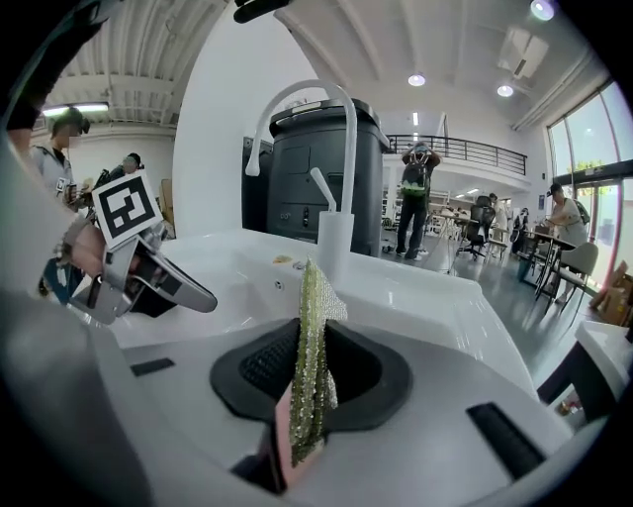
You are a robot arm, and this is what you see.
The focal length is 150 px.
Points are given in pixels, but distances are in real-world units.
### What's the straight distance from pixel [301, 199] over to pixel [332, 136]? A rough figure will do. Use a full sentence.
The direct distance between pixel [301, 199] and pixel [332, 136] works out to 12 inches.

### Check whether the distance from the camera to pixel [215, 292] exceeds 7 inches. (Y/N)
Y

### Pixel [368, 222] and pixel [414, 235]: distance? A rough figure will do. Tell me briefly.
The Euclidean distance from pixel [368, 222] to pixel [414, 235] measures 64 inches.

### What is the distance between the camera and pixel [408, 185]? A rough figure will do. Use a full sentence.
From the look of it, pixel [408, 185] is 63 inches from the camera.

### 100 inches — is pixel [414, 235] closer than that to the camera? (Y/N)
Y

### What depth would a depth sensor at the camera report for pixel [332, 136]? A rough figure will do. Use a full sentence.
The distance from the camera to pixel [332, 136] comes out to 20 inches.

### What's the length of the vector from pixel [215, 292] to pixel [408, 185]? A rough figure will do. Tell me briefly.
The distance separating pixel [215, 292] and pixel [408, 185] is roughly 83 inches.

